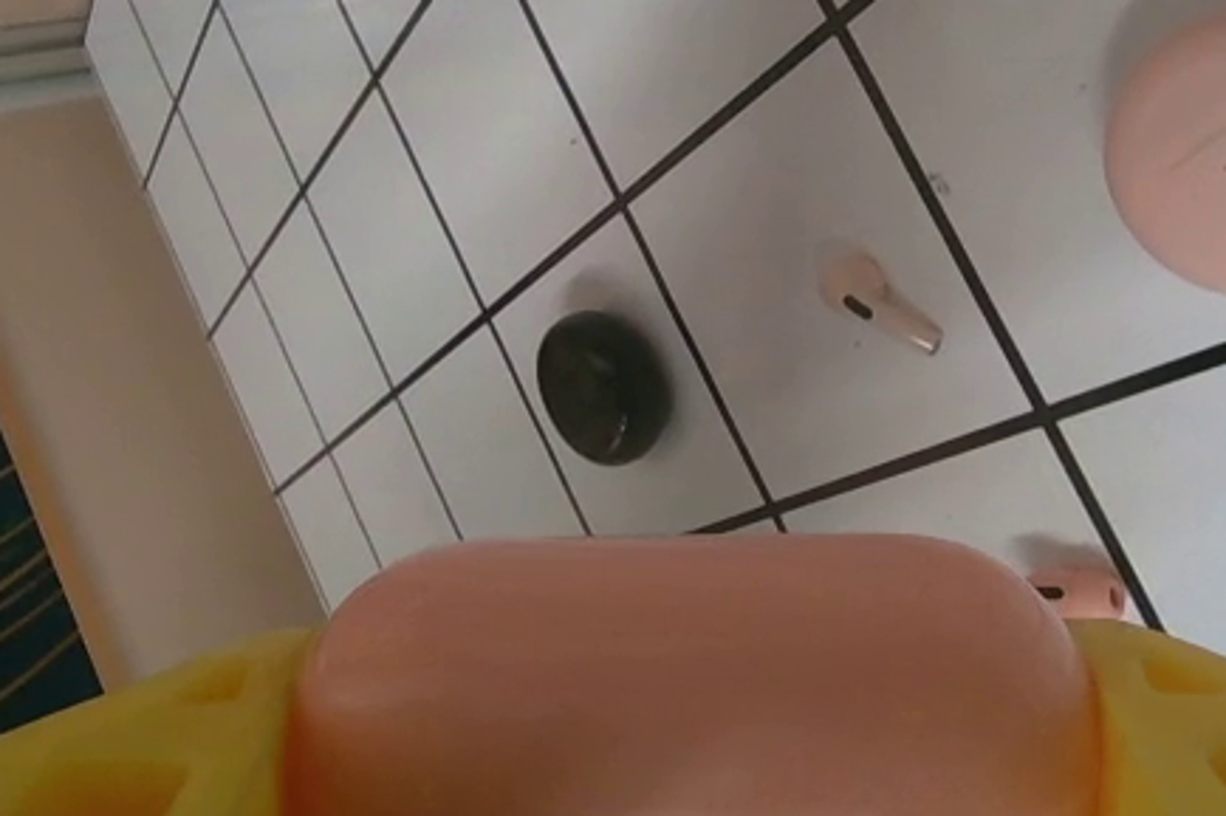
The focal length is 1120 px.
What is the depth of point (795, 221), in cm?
28.4
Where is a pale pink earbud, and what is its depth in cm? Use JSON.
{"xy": [882, 300], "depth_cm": 26.3}
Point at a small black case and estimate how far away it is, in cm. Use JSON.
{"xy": [608, 382], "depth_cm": 33.5}
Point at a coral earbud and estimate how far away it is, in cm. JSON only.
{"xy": [1072, 583], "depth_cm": 24.3}
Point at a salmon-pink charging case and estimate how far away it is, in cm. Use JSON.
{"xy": [685, 721], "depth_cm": 7.6}
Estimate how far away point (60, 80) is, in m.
0.72
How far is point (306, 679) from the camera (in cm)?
8.1
